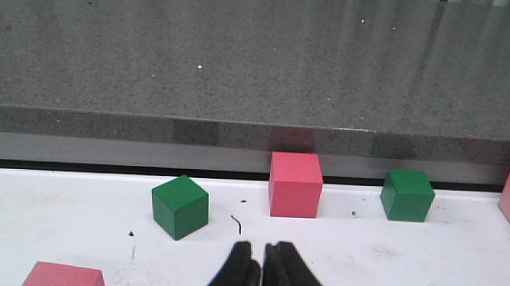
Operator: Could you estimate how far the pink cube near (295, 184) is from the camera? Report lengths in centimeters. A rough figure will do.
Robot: 54
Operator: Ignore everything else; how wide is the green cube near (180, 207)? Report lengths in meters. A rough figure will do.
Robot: 0.07
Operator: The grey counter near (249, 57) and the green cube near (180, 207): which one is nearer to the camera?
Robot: green cube
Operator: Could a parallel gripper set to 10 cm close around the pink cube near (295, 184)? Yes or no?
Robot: Yes
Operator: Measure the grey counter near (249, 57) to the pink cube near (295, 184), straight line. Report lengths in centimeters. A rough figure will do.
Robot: 28
